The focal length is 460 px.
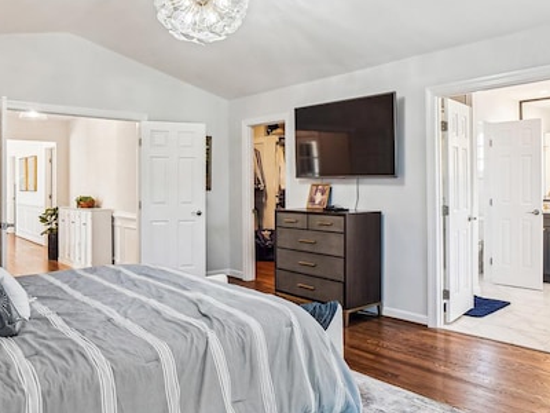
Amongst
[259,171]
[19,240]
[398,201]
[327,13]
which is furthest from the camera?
[19,240]

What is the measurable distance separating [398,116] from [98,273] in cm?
286

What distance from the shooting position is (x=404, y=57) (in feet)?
13.4

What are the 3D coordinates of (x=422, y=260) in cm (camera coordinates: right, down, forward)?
(131, 48, 410)

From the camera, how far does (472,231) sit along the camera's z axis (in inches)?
180

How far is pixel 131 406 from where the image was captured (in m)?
1.51

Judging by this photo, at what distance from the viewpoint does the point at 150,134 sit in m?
5.33

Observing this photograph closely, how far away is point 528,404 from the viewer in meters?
2.62

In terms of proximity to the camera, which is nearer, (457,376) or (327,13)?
(457,376)

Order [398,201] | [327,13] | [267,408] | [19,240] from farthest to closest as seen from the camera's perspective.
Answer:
[19,240] → [398,201] → [327,13] → [267,408]

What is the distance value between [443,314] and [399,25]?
2.47 m

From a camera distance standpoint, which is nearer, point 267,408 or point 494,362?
point 267,408

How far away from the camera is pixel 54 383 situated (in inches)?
55.9

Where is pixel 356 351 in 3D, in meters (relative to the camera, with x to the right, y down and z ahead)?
(0.61, 1.07, 3.48)

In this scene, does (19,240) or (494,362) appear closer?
(494,362)

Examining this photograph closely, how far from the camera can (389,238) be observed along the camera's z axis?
4.36 m

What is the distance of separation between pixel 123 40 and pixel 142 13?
841 millimetres

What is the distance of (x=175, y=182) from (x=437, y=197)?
3003 mm

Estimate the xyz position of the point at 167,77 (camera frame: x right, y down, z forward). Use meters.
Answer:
(-1.30, -1.56, 5.57)

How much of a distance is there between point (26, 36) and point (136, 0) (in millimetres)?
1522

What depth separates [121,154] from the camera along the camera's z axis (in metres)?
6.54

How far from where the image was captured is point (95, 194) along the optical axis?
734 centimetres

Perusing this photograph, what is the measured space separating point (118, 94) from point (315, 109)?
223cm
